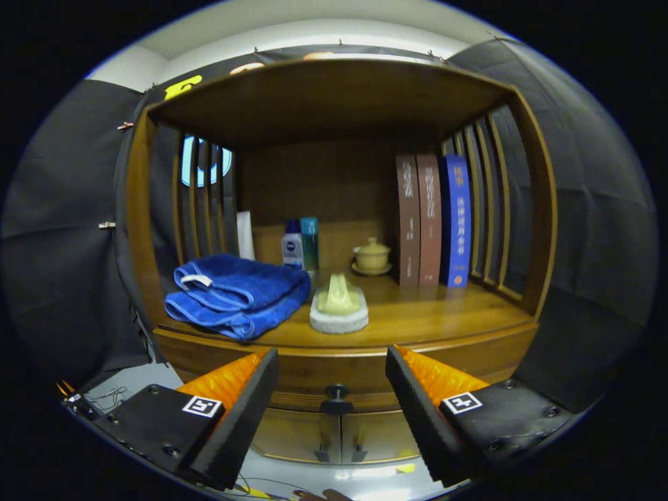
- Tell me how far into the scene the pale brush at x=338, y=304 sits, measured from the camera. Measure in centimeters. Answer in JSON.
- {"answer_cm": 25.8}
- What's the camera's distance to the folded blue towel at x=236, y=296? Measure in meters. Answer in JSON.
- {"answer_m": 0.265}
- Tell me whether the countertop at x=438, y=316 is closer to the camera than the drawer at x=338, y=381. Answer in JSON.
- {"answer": false}
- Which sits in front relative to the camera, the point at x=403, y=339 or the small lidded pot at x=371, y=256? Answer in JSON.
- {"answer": "point at x=403, y=339"}
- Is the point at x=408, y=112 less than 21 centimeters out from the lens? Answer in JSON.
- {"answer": false}
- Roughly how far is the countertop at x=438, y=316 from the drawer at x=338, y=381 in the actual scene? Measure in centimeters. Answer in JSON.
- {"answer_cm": 15.7}
